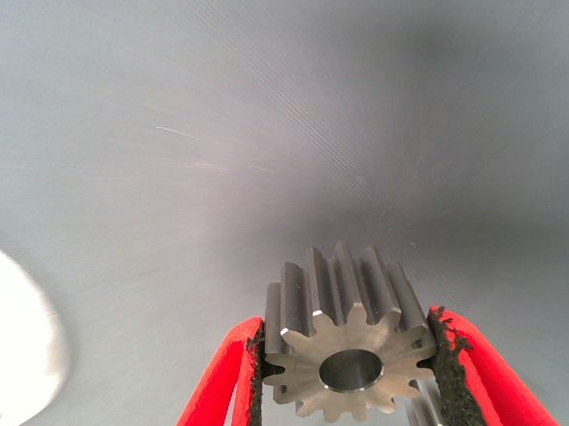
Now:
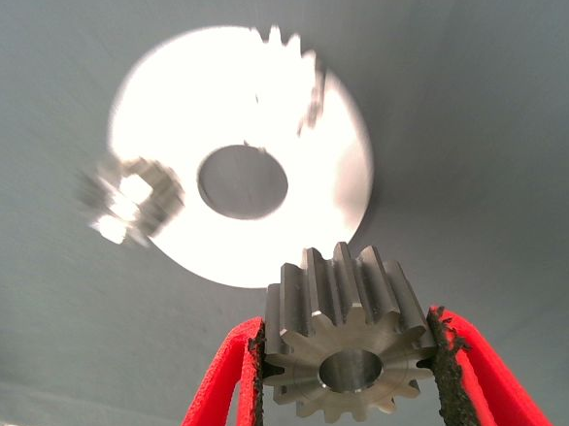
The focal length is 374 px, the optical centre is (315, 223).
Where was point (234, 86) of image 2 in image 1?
out of view
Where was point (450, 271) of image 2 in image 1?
hidden
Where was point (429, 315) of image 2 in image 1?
on the gripper
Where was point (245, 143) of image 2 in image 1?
out of view
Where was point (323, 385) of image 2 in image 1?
moved
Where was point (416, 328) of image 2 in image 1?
on the gripper
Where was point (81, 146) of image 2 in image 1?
out of view
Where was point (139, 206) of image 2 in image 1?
out of view
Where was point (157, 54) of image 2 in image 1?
out of view
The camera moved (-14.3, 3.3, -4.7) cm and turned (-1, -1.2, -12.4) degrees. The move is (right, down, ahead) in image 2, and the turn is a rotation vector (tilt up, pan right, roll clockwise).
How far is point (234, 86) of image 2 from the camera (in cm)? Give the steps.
Same point in image 1: out of view, so can't triangulate
Depth by eye ≈ 18.0 cm
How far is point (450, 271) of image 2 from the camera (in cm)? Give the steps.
Same point in image 1: hidden, so can't triangulate
Depth by eye ≈ 23.0 cm
